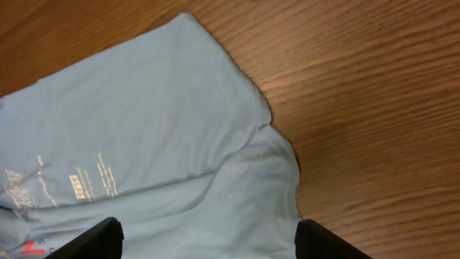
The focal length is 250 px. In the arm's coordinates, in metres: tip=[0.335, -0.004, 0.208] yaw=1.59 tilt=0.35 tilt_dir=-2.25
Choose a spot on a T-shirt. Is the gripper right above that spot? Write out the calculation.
T-shirt: pixel (136, 140)
Going straight down, the gripper lands at: (259, 133)
Offset right in the picture ≈ -0.167 m
Offset up in the picture ≈ -0.018 m
Picture right, in the arm's axes = (cos(yaw), sin(yaw)) = (cos(1.59), sin(1.59)) = (-0.019, 1.000)
Picture up, in the arm's axes = (-sin(yaw), cos(yaw)) = (-1.000, -0.019)
Move = offset right × picture right + offset up × picture up = -0.167 × (-0.019, 1.000) + (-0.018) × (-1.000, -0.019) = (0.021, -0.167) m
Target = tip + move = (0.335, -0.004) + (0.021, -0.167) = (0.356, -0.171) m
Length of the move = √(0.021² + (-0.167)²) = 0.168 m
Lined up (within 0.02 m)? 0.168 ≥ 0.02, so no
